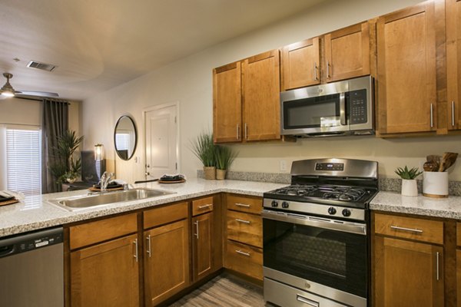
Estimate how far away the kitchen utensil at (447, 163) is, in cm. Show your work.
Edges: (451, 152), (443, 171)
True span ~ 15.0 cm
Span in the image = sqrt((451 - 443)**2 + (171 - 152)**2) = 21 px
Focal length ~ 240 px
Depth = focal length * true span / span in the image = 240 * 15.0 / 21 = 171.4 cm
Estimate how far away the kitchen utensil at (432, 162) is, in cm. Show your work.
Edges: (423, 164), (440, 164)
True span ~ 12.2 cm
Span in the image = 440 - 423 = 17 px
Depth = focal length * true span / span in the image = 240 * 12.2 / 17 = 172.2 cm
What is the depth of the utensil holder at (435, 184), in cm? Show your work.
Edges: (435, 171), (436, 197)
True span ~ 18.0 cm
Span in the image = sqrt((436 - 435)**2 + (197 - 171)**2) = 26 px
Depth = focal length * true span / span in the image = 240 * 18.0 / 26 = 166.2 cm
